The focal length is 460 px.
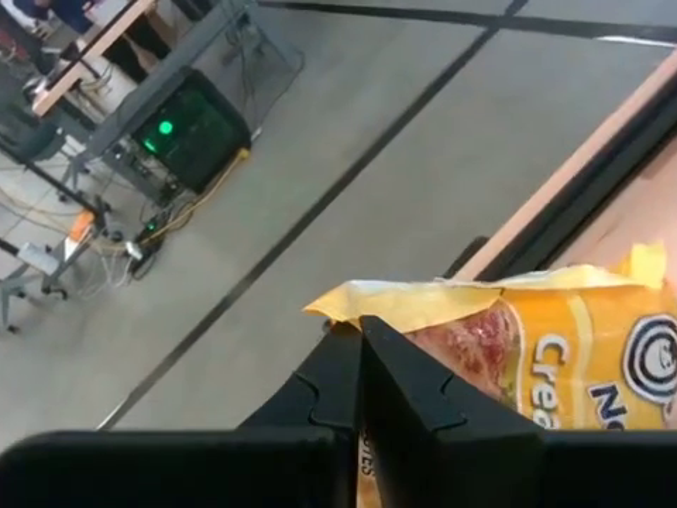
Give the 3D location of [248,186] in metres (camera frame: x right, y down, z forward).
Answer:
(-0.481, -0.357, 2.431)

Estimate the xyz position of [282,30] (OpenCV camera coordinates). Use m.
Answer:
(-0.430, -1.711, 3.486)

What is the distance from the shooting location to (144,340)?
2169mm

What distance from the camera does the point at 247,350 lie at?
171.7cm

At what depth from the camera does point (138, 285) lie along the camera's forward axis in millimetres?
2510

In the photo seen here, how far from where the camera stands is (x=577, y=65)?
1.589 m

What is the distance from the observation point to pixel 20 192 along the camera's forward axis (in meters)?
3.032

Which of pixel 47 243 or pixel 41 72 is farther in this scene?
pixel 47 243

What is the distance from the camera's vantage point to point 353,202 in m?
1.858

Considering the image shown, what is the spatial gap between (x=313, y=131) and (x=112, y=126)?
1139 mm

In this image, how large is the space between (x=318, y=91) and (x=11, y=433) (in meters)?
2.516

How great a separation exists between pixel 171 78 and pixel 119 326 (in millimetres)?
1362

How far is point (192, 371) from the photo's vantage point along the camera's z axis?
1.830 meters

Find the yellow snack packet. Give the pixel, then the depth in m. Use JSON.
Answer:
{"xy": [545, 346], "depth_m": 0.121}

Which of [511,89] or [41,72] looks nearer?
[511,89]

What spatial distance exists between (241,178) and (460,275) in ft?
7.715

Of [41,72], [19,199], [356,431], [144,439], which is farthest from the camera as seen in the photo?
[19,199]

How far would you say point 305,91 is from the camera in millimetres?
2691
